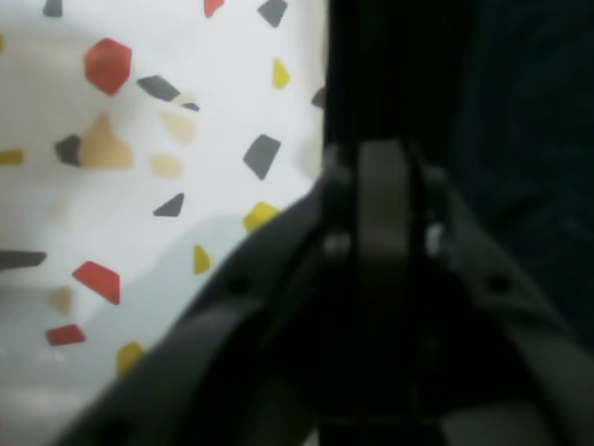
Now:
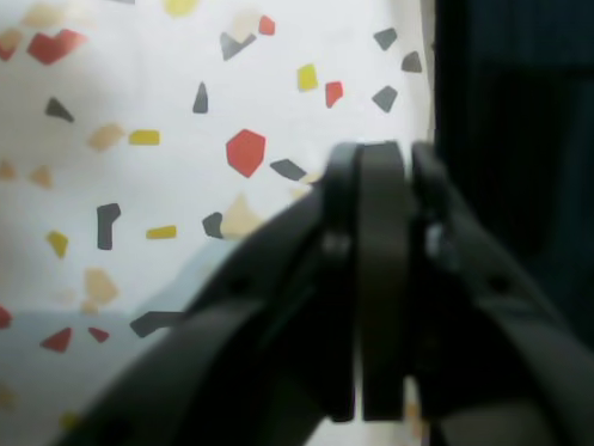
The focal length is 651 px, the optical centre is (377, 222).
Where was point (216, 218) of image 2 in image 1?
[73, 142]
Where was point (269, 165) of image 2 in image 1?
[136, 82]
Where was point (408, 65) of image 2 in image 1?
out of view
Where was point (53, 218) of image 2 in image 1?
out of view
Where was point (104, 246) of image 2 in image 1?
out of view
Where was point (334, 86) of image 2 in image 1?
out of view
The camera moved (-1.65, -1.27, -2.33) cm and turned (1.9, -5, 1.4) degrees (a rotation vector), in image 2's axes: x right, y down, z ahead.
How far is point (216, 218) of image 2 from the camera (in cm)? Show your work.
Match in image 1: (73, 142)
Lens distortion: small
Corrected for the turn = (73, 142) rotated by (-1.9, 5, -1.4) degrees = (139, 173)
Shift in x = 139 - 216 = -77 px
Pixels from centre = 139 - 377 = -238 px
Depth = (focal length * move right - pixels from centre * move ahead) / shift = (651 * (-1.65) - (-238) * (-2.33)) / (-77) = (-1074.15 - 554.54) / (-77) = -1628.69 / (-77) = 21.2 cm
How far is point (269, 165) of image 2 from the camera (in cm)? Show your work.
Match in image 1: (136, 82)
Lens distortion: small
Corrected for the turn = (136, 82) rotated by (-1.9, 5, -1.4) degrees = (197, 113)
Shift in x = 197 - 269 = -72 px
Pixels from centre = 197 - 377 = -180 px
Depth = (focal length * move right - pixels from centre * move ahead) / shift = (651 * (-1.65) - (-180) * (-2.33)) / (-72) = (-1074.15 - 419.4) / (-72) = -1493.55 / (-72) = 20.7 cm
